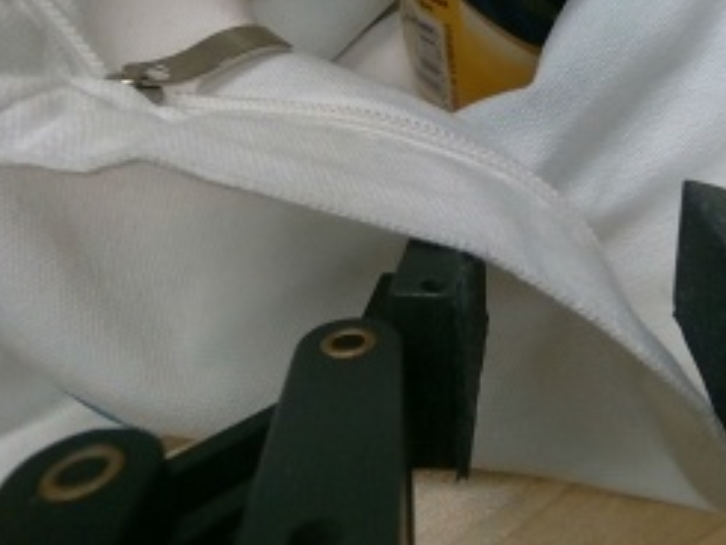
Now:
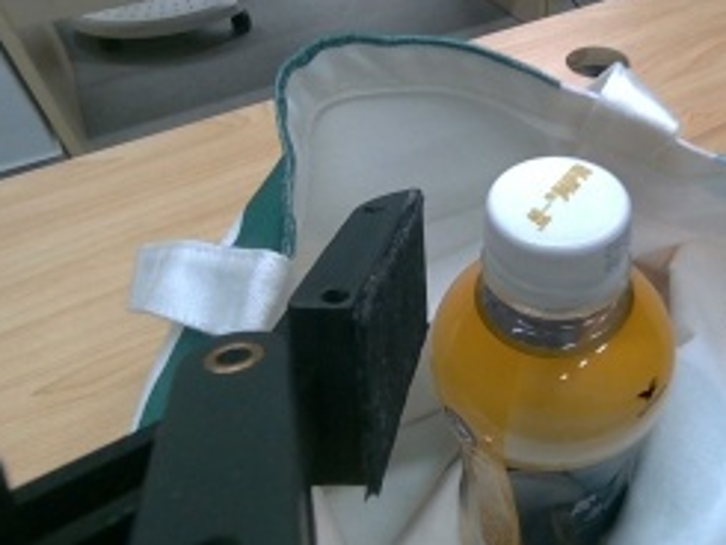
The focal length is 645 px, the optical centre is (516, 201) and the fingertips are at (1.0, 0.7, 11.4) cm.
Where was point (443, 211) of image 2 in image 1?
out of view
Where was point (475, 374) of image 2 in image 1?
out of view
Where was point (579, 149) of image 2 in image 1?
out of view
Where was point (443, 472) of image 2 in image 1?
[386, 10]
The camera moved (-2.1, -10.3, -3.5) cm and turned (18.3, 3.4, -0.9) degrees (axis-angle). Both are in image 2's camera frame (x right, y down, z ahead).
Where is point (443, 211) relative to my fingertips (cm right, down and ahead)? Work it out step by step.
Same point in image 1: out of view, so can't triangulate
Depth by eye ≈ 22.9 cm
Right of the camera = (x - centre x) × depth / focal length = (443 - 516) × 22.9 / 645 = -2.6 cm
Down from the camera = (y - centre y) × depth / focal length = (211 - 201) × 22.9 / 645 = 0.4 cm
From the fingertips = (right, down, depth) - fingertips = (-2.6, 0.4, 22.9) - (1.0, 0.7, 11.4) = (-3.6, -0.3, 11.5) cm
Would the fingertips close on that exact spot? no
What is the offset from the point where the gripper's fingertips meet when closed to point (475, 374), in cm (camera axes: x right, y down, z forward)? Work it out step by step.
Same point in image 1: out of view, so can't triangulate
Depth by eye ≈ 14.1 cm
Right of the camera = (x - centre x) × depth / focal length = (475 - 516) × 14.1 / 645 = -0.9 cm
Down from the camera = (y - centre y) × depth / focal length = (374 - 201) × 14.1 / 645 = 3.8 cm
From the fingertips = (right, down, depth) - fingertips = (-0.9, 3.8, 14.1) - (1.0, 0.7, 11.4) = (-1.9, 3.1, 2.7) cm
Would the fingertips close on that exact spot? no
